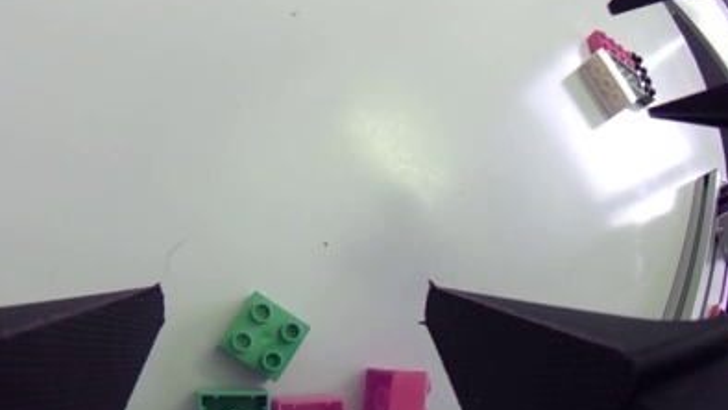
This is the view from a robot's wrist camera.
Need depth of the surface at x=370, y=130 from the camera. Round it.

26 cm

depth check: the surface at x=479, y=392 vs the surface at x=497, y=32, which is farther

The surface at x=497, y=32

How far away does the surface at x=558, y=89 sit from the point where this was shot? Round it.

35 cm

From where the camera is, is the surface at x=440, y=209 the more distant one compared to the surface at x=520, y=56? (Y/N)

N

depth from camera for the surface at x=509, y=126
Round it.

31 cm

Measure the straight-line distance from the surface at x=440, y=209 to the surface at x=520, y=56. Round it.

19 cm

